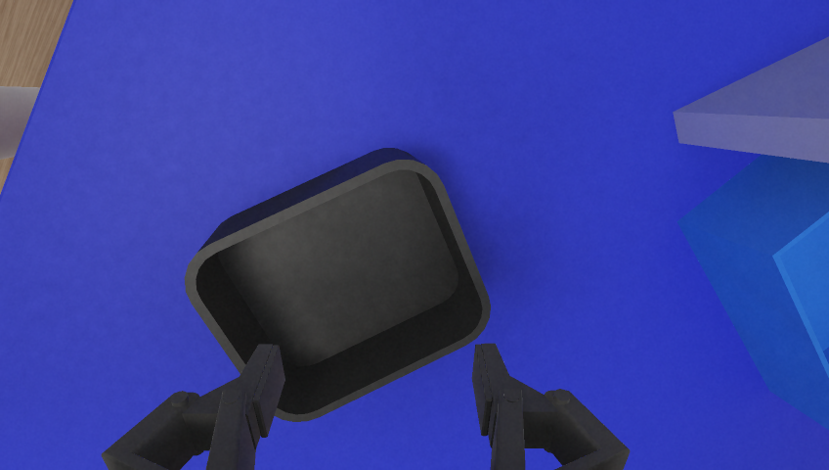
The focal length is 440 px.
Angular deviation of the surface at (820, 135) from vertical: 0°
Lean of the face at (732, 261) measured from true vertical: 0°
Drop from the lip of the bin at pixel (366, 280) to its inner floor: 4.3 cm
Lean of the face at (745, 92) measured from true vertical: 0°
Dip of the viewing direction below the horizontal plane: 70°
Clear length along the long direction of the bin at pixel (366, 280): 11.7 cm
